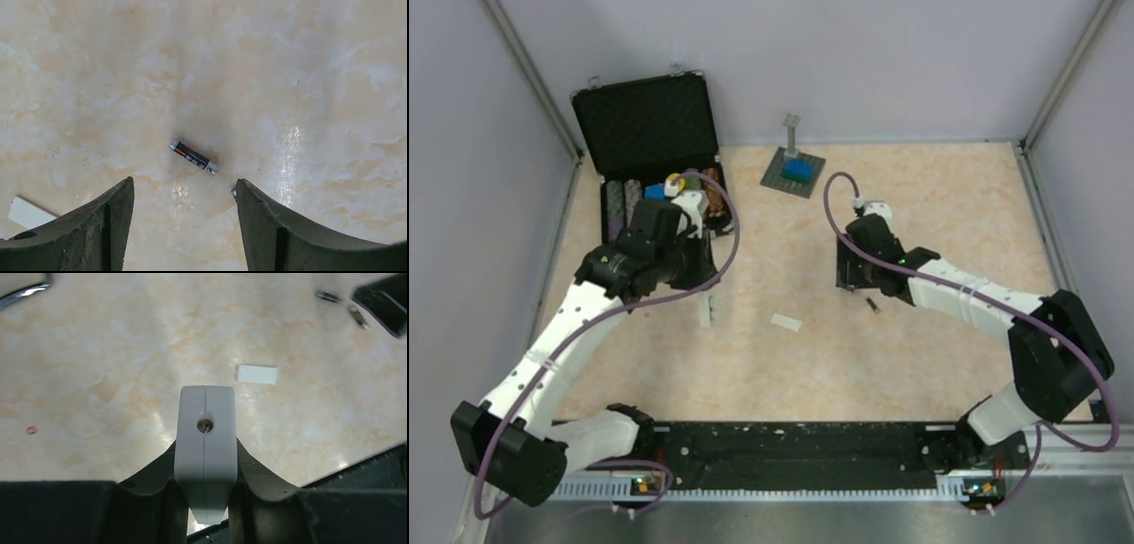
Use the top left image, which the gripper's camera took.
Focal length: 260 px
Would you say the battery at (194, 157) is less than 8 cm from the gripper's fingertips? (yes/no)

yes

